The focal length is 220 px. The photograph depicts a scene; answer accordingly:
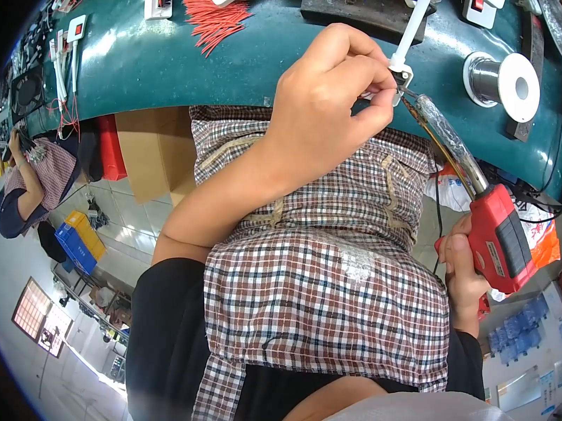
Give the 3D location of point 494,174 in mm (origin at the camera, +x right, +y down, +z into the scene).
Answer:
(450, -78, 285)

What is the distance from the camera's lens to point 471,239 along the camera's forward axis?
127 mm

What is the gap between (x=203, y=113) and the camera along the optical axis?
0.337 metres

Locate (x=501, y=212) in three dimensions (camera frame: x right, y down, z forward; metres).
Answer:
(0.142, 0.002, 0.084)

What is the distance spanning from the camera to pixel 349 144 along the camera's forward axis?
0.466ft

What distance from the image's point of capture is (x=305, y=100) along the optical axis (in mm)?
113

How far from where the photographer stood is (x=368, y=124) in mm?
139

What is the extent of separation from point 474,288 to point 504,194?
10.3 centimetres

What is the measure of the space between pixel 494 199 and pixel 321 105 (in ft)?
0.420

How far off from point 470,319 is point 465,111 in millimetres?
266

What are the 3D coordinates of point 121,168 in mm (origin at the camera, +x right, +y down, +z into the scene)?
(-564, -141, 596)

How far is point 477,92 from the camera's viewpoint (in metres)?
0.127

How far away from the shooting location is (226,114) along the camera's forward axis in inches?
12.08

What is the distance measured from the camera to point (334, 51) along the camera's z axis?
0.345ft

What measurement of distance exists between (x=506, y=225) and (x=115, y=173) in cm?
97.1

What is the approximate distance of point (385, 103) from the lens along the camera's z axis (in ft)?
0.444
